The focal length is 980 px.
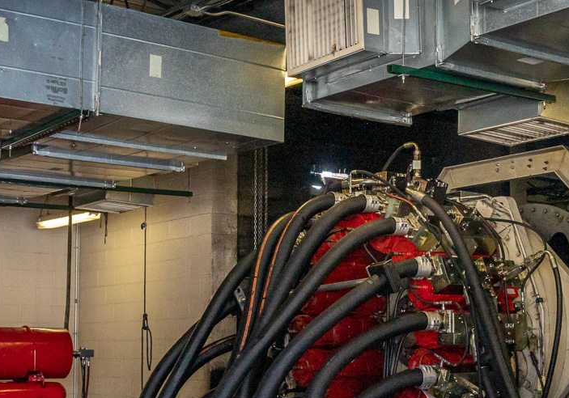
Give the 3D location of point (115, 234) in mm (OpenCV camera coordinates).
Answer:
(-1734, 373, 10090)

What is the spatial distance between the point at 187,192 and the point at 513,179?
294cm

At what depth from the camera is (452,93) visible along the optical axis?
17.8 ft

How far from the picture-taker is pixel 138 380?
30.6 ft

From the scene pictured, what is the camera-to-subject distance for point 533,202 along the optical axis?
648 cm

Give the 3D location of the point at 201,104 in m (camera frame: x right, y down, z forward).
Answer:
(-0.50, -0.57, 6.03)

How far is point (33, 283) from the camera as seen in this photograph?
10709mm

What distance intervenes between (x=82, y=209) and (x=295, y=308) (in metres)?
4.69

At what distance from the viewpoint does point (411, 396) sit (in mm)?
4959

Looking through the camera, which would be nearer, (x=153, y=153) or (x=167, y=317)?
(x=153, y=153)

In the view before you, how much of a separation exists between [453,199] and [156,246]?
4103 millimetres

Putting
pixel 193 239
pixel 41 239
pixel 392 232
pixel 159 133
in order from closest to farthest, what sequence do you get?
pixel 392 232
pixel 159 133
pixel 193 239
pixel 41 239

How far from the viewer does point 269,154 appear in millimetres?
8762

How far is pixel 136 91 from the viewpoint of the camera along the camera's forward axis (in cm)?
574

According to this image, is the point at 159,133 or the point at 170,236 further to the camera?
the point at 170,236

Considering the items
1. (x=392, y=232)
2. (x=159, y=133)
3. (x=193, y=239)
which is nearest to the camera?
(x=392, y=232)

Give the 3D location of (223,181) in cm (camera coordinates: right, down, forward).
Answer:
(-52, -15, 854)

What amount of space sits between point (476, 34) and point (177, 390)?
2.74 meters

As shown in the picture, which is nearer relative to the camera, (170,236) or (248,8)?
(248,8)

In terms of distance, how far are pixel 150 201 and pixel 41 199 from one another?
1159 millimetres

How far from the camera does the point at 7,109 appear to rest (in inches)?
216

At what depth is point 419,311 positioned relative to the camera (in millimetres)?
5068

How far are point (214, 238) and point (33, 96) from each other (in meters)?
3.38
